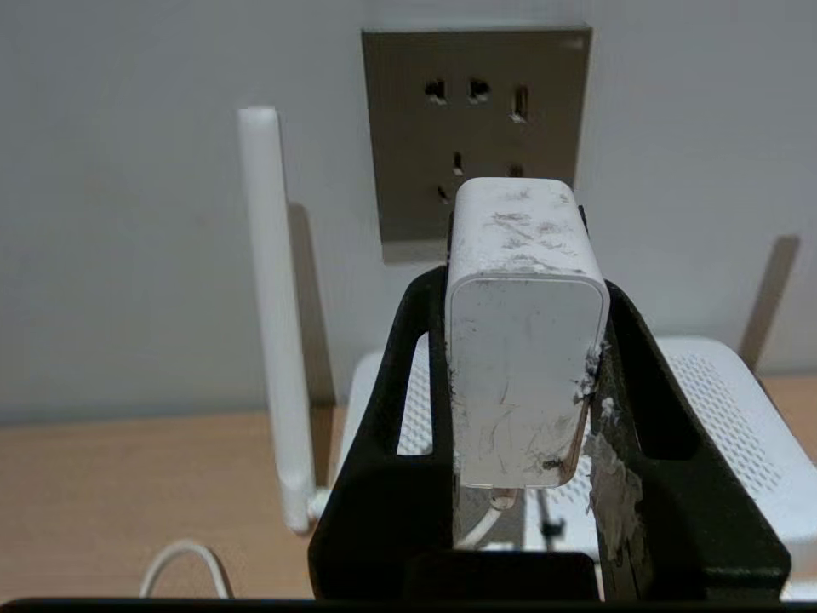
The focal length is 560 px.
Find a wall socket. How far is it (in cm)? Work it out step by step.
Location: (475, 92)
Edge pixels: (372, 144), (578, 140)
Size in pixels = √((578 - 372)² + (144 - 140)²) = 206 px
Actual size ≈ 8.2 cm
Distance from the camera = focal length · actual size / size in pixels = 560 · 8.2 / 206 = 22.3 cm
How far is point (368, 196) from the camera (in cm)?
23.9
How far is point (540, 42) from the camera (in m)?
0.200
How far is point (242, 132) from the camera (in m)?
0.187
